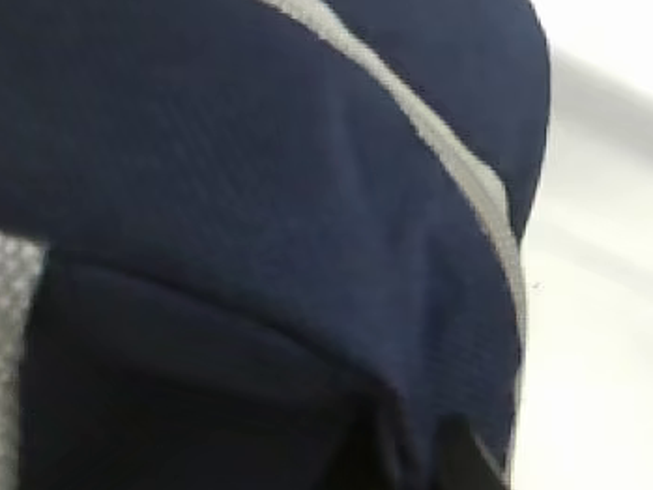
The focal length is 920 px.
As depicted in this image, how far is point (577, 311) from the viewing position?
43.1 cm

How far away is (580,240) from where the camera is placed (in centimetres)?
45.9

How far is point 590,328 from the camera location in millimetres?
427

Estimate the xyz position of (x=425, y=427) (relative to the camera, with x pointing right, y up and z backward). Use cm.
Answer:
(1.2, -2.2, -11.0)

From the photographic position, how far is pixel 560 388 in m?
0.404

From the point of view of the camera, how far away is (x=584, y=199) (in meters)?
0.475

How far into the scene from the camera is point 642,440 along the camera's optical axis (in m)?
0.399

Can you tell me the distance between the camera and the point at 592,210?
0.473 metres

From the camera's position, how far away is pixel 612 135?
1.674ft

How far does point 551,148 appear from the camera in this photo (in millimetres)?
490
